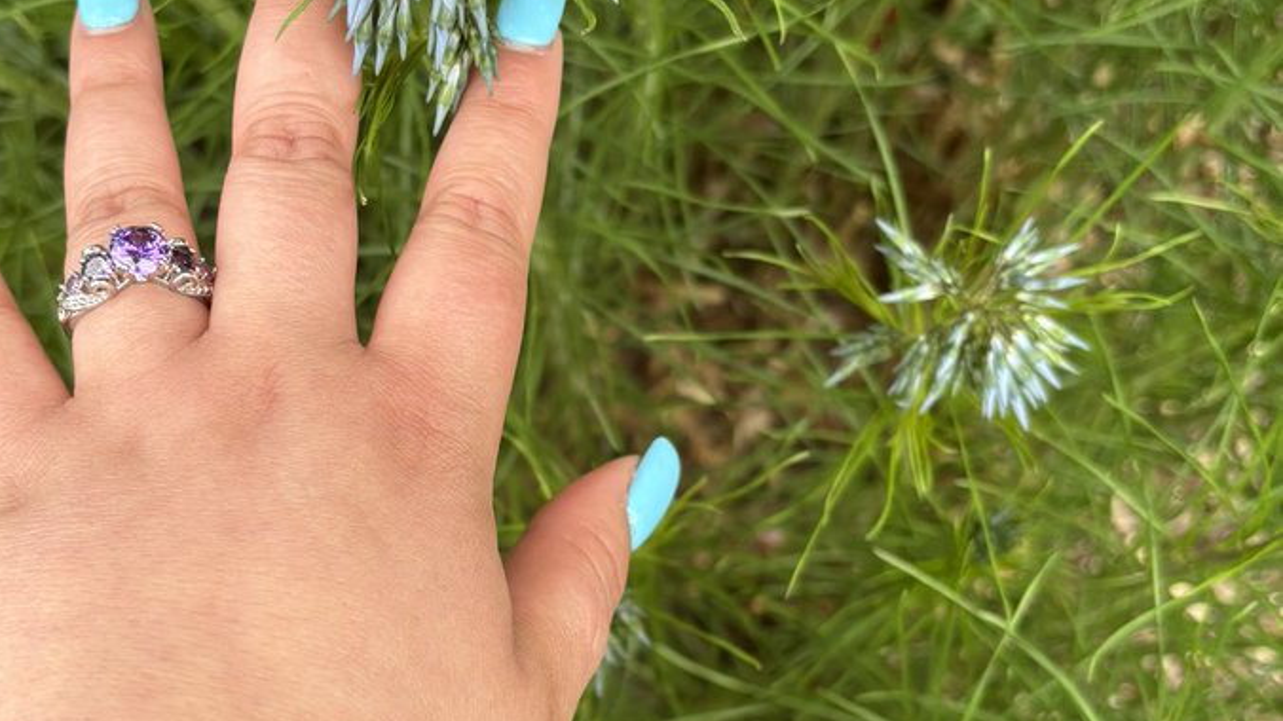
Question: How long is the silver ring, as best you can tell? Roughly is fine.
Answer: 2 centimeters

